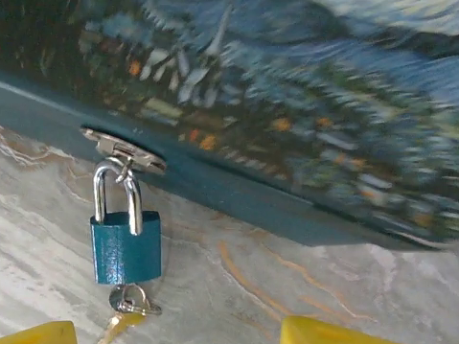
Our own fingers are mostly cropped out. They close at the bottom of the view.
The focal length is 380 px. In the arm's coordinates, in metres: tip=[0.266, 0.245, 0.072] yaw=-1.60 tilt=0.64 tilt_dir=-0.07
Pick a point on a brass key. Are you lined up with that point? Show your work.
Brass key: pixel (112, 330)
Where the gripper would land if lowered straight down: (174, 310)
Offset right in the image ≈ -0.025 m
Offset up in the image ≈ -0.008 m
Image right, in the arm's axes = (cos(yaw), sin(yaw)) = (cos(-1.60), sin(-1.60)) = (-0.029, -1.000)
Image up, in the arm's axes = (-sin(yaw), cos(yaw)) = (1.000, -0.029)
Move = offset right × image right + offset up × image up = -0.025 × (-0.029, -1.000) + (-0.008) × (1.000, -0.029) = (-0.007, 0.025) m
Target = tip + move = (0.266, 0.245) + (-0.007, 0.025) = (0.259, 0.270) m
Distance to move = √((-0.007)² + 0.025²) = 0.026 m
Lined up (within 0.02 m)? 0.026 ≥ 0.02, so no
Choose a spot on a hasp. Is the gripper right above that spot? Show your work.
Hasp: pixel (121, 147)
Where the gripper would land if lowered straight down: (174, 310)
Offset right in the image ≈ -0.014 m
Offset up in the image ≈ 0.048 m
Image right, in the arm's axes = (cos(yaw), sin(yaw)) = (cos(-1.60), sin(-1.60)) = (-0.029, -1.000)
Image up, in the arm's axes = (-sin(yaw), cos(yaw)) = (1.000, -0.029)
Move = offset right × image right + offset up × image up = -0.014 × (-0.029, -1.000) + 0.048 × (1.000, -0.029) = (0.048, 0.013) m
Target = tip + move = (0.266, 0.245) + (0.048, 0.013) = (0.314, 0.258) m
Distance to move = √(0.048² + 0.013²) = 0.050 m
Lined up (within 0.02 m)? 0.050 ≥ 0.02, so no
